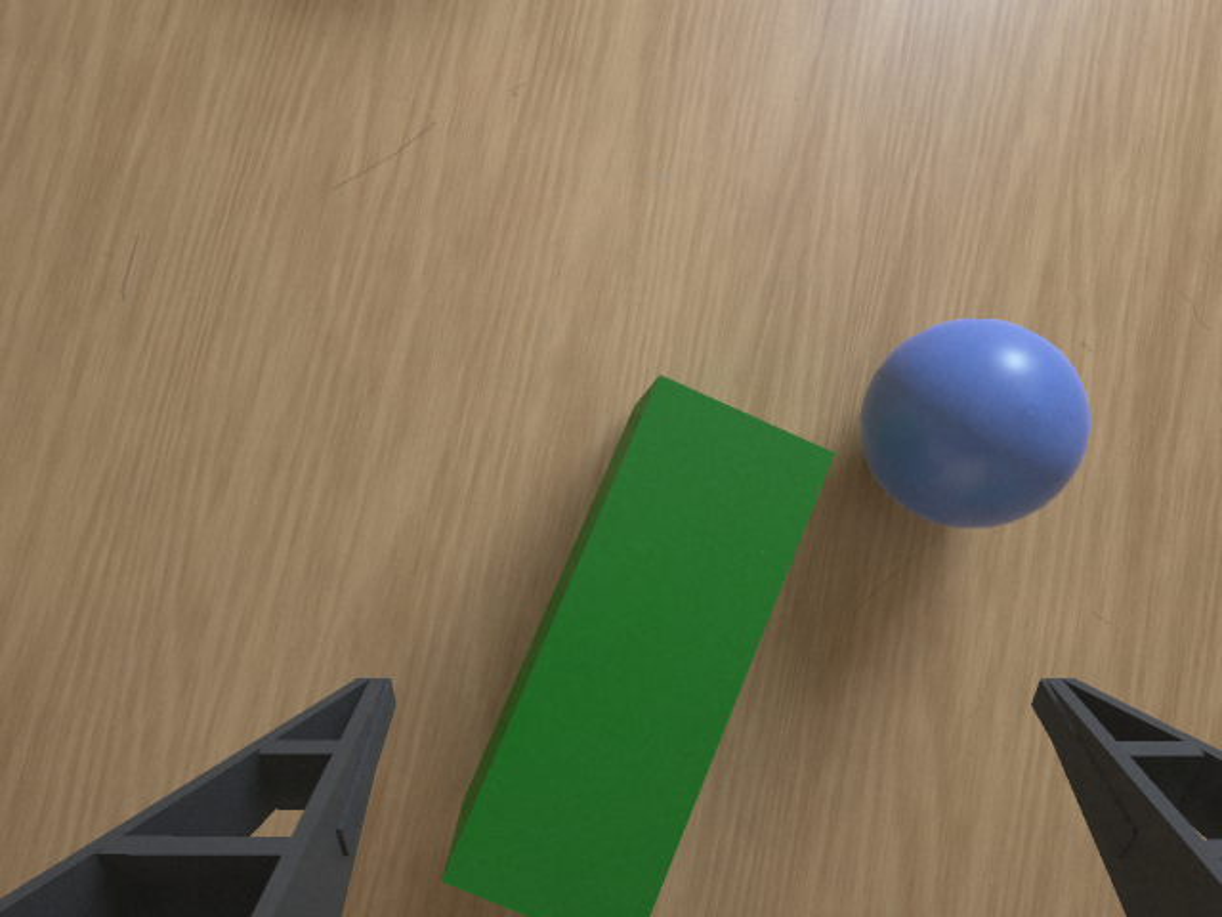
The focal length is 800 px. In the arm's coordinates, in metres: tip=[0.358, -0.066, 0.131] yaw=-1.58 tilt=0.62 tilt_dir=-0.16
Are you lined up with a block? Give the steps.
Block: at (636, 661)
Spot straight below the gripper: (650, 631)
Gap right in the image ~ -0.003 m
Gap up in the image ~ -0.005 m
Image right, in the arm's axes = (cos(yaw), sin(yaw)) = (cos(-1.58), sin(-1.58)) = (-0.009, -1.000)
Image up, in the arm's axes = (-sin(yaw), cos(yaw)) = (1.000, -0.009)
Move = gap right * image right + gap up * image up = -0.003 * (-0.009, -1.000) + (-0.005) * (1.000, -0.009) = (-0.005, 0.003) m
New position = tip + move = (0.358, -0.066) + (-0.005, 0.003) = (0.353, -0.063) m
Length of the move = sqrt((-0.005)**2 + 0.003**2) = 0.006 m
Lined up (within 0.02 m)? 0.006 < 0.02, so yes
